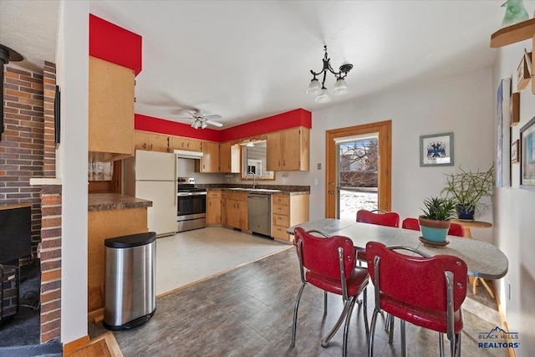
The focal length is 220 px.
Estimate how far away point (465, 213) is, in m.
2.59
